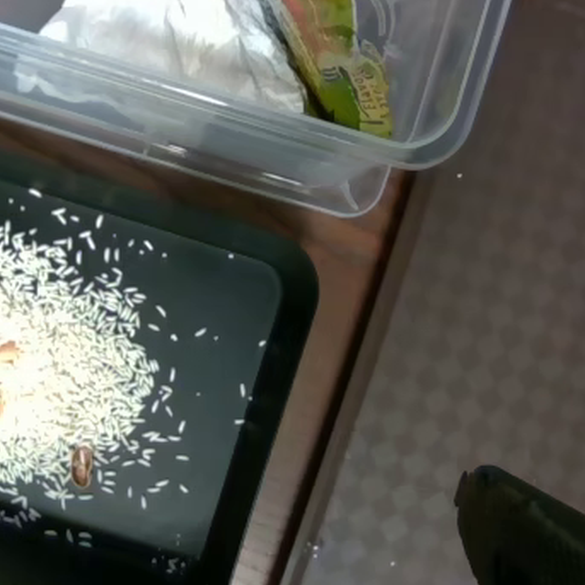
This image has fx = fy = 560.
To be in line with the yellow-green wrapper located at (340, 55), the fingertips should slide five centimetres right.
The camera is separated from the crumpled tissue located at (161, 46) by twenty-six centimetres.
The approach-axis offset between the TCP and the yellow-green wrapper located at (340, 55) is eighteen centimetres.
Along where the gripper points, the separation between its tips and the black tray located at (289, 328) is eighteen centimetres.
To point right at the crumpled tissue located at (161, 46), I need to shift three centimetres left and seven centimetres up.
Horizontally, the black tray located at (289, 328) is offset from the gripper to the right.
